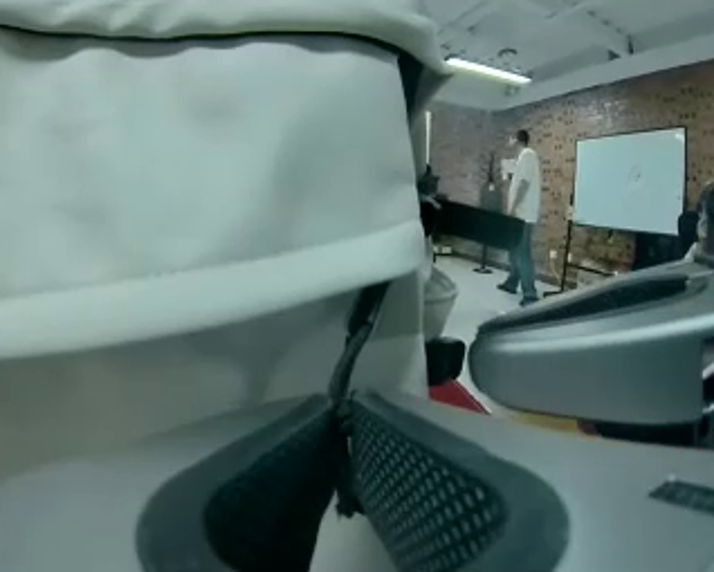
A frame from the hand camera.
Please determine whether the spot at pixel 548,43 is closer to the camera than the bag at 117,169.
no
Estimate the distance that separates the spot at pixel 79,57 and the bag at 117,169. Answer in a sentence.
distance from the spot at pixel 79,57 to the bag at 117,169 is roughly 69mm
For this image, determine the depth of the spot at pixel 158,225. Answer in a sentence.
From the lens, the spot at pixel 158,225 is about 90mm away.
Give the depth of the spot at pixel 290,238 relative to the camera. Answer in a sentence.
The spot at pixel 290,238 sits 102mm from the camera.
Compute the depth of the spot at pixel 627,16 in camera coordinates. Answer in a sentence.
Seen from the camera, the spot at pixel 627,16 lies at a depth of 2256mm.
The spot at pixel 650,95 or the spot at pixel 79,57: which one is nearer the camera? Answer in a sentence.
Of the spot at pixel 650,95 and the spot at pixel 79,57, the camera is closer to the spot at pixel 79,57.
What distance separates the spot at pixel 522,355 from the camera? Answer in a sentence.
The spot at pixel 522,355 lies at roughly 109mm from the camera.
